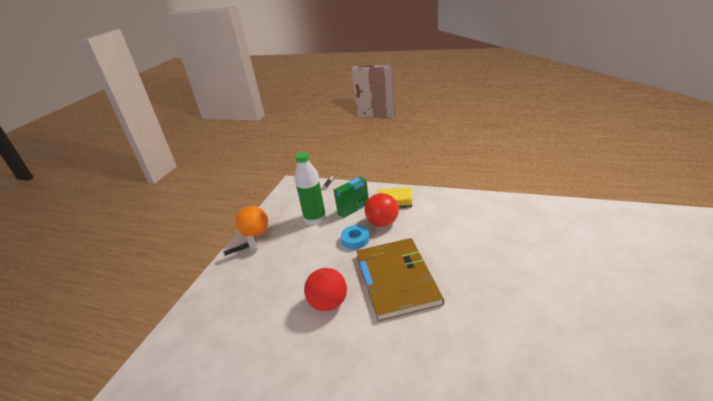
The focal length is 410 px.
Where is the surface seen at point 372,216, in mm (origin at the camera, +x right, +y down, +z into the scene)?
(36, 38, 933)

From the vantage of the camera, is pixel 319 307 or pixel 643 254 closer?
pixel 319 307

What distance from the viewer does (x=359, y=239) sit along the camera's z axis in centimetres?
91.2

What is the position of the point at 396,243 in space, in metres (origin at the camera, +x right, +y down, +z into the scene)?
(0.088, 0.093, 0.890)

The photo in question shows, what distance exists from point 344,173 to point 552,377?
2.237 meters

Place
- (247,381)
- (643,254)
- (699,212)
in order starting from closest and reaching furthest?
(247,381), (643,254), (699,212)

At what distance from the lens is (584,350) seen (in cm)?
64.9

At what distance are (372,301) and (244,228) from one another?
0.362 meters

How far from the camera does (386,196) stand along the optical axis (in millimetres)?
943

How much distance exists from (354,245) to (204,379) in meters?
0.393

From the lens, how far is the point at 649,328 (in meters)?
0.667

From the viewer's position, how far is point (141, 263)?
7.276ft

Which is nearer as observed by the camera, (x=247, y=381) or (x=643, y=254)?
(x=247, y=381)

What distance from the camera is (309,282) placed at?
0.746 m

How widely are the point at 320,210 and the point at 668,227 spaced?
0.761 meters

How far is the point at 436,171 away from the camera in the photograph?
2666mm

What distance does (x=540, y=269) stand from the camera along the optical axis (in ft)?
2.630

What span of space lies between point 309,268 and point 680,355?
2.157 ft

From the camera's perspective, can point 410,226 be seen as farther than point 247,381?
Yes

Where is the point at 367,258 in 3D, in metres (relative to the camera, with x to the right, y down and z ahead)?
(0.023, 0.122, 0.861)

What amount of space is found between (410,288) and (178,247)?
1.892m

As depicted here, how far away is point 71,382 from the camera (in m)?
1.641

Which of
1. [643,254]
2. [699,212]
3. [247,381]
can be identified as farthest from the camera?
[699,212]
